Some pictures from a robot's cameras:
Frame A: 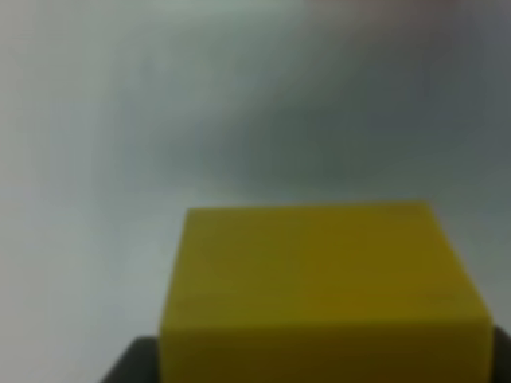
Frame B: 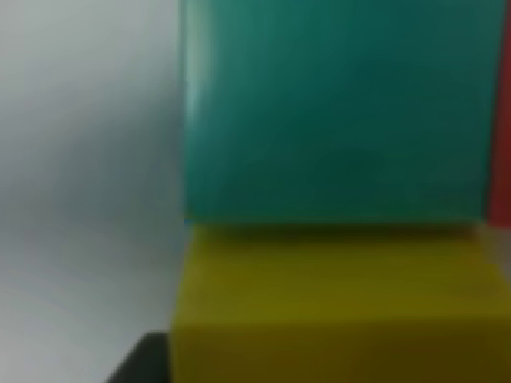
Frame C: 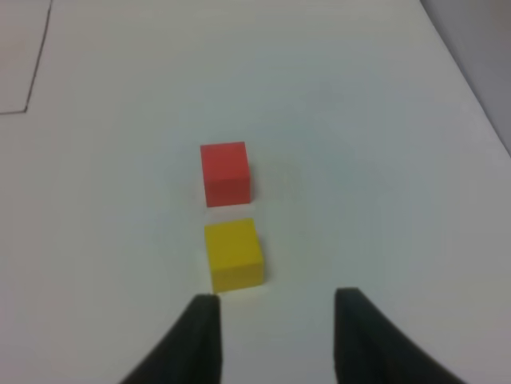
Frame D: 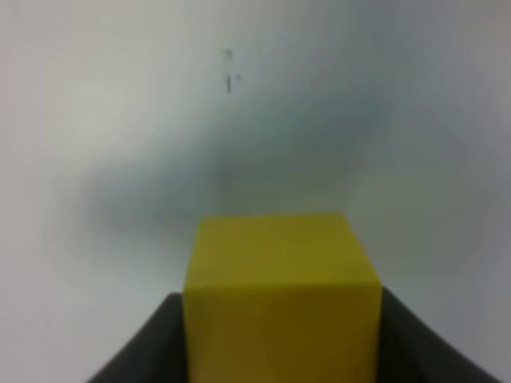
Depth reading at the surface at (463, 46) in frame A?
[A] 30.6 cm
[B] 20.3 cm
[B]
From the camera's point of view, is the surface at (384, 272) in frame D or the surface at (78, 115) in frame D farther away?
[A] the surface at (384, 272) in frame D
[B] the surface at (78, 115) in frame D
[A]
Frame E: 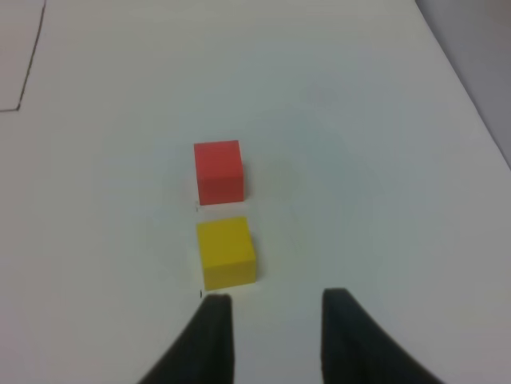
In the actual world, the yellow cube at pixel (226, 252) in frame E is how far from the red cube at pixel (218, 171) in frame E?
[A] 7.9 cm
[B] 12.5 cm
[A]
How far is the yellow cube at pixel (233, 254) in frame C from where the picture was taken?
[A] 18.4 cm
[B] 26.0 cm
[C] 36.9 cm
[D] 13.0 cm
[C]
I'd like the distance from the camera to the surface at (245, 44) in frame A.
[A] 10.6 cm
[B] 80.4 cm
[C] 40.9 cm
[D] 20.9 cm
[D]
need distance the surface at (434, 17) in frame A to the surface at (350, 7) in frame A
2.1 cm
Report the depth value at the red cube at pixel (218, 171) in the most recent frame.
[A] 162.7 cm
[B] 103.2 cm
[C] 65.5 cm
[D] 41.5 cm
[D]
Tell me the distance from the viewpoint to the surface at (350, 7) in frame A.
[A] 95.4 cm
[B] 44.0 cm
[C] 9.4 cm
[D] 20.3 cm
[D]
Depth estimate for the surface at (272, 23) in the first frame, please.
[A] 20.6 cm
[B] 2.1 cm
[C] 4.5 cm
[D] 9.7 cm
[A]
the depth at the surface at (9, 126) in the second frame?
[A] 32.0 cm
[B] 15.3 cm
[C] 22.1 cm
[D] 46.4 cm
[B]
